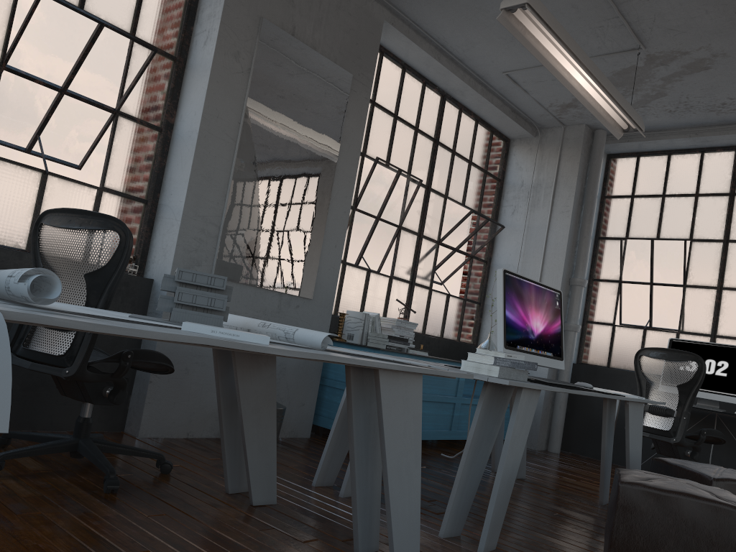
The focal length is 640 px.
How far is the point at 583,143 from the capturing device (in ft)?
20.9

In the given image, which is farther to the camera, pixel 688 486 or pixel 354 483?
pixel 688 486

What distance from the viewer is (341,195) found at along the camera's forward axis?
4625mm

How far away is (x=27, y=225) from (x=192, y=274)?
1.79 meters

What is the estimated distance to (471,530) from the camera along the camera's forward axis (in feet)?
9.36

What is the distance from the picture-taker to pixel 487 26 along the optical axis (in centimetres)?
485

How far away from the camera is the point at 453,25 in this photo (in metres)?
4.92

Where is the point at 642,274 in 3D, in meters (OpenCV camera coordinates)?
(2.75, -0.20, 6.39)

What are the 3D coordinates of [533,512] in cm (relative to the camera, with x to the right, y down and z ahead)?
(89, 118, 344)

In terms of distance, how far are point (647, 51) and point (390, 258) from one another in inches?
1271

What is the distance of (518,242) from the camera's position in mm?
6633

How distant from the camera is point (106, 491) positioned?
246 cm

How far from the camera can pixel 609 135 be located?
655cm

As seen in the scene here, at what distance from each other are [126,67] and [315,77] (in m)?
1.30

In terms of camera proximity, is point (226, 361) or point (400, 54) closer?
point (226, 361)

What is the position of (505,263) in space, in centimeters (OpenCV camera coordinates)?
(145, -32, 669)

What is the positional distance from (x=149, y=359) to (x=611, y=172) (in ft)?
18.4

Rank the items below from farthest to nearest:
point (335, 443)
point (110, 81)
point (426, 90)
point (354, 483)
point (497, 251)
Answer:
1. point (497, 251)
2. point (426, 90)
3. point (110, 81)
4. point (335, 443)
5. point (354, 483)

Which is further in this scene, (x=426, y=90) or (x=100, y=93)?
(x=426, y=90)

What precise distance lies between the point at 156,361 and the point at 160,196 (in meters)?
1.44

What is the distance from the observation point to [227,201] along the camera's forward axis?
12.7 ft

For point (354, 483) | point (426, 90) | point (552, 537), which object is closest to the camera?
point (354, 483)

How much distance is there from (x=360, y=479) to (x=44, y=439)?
1.50 meters
